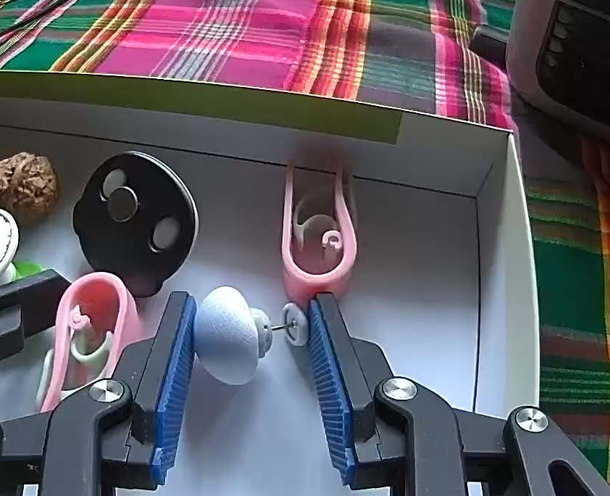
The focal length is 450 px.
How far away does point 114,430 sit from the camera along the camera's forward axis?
7.2cm

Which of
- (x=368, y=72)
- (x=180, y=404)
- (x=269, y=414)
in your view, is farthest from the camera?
(x=368, y=72)

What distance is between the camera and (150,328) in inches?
5.07

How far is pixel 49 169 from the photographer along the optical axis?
5.47 inches

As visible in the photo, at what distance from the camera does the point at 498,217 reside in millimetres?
133

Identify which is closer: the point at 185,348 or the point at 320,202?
the point at 185,348

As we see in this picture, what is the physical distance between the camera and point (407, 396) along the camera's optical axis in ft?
0.269

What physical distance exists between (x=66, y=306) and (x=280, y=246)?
69 millimetres

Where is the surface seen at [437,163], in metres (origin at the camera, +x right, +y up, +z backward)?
(0.046, 0.028, -0.148)

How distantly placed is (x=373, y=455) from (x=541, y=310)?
9.7cm

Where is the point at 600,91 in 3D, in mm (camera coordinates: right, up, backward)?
(133, 62, -156)

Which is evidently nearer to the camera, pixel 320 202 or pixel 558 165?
pixel 320 202

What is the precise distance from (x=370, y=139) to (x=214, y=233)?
0.199 ft

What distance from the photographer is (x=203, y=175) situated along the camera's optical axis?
0.159 meters

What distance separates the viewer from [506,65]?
0.204 metres

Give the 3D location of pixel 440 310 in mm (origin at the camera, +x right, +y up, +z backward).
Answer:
(43, -20, -136)

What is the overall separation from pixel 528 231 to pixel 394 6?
18.6cm

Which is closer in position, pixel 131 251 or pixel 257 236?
pixel 131 251

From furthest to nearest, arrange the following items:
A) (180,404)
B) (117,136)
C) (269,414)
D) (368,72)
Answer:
(368,72) → (117,136) → (269,414) → (180,404)

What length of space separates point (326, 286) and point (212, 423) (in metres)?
0.050

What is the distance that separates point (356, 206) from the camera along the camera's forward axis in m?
0.155

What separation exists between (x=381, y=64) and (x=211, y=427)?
0.575 feet

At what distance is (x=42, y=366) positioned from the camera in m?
0.119
